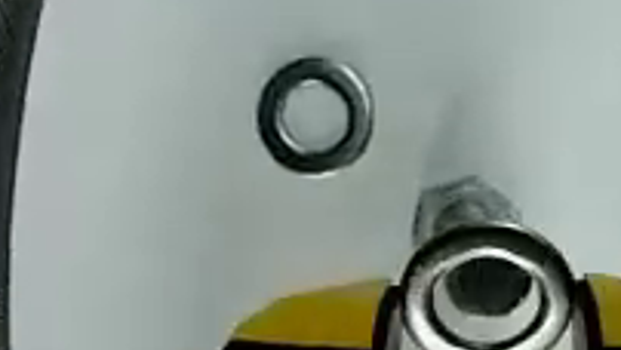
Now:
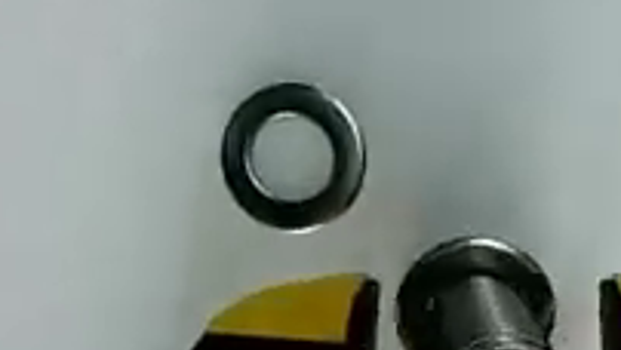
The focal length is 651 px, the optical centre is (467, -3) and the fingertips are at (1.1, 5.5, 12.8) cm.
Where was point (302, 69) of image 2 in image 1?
[319, 44]
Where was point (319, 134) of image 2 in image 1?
[336, 97]
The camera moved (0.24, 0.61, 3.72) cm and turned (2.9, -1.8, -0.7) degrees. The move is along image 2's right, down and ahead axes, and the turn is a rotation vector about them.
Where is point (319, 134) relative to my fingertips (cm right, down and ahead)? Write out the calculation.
Match in image 1: (336, 97)
Lens distortion: small
Without the rotation = (336, 97) rotated by (-2.9, 1.8, 0.7) degrees = (355, 129)
Disparity in x = 355 - 319 = 36 px
Pixels from centre = 355 - 467 = -112 px
Depth = (focal length · move right - pixels from centre · move ahead) / disparity = (651 · 0.24 - (-112) · 3.72) / 36 = (156.24 - (-416.64)) / 36 = 572.88 / 36 = 15.9 cm
Right of the camera ≈ -3.8 cm
Down from the camera ≈ 3.5 cm
Offset = (right, down, depth) - fingertips = (-3.8, 3.5, 15.9) - (1.1, 5.5, 12.8) = (-4.9, -2.0, 3.1) cm
Between the fingers? no
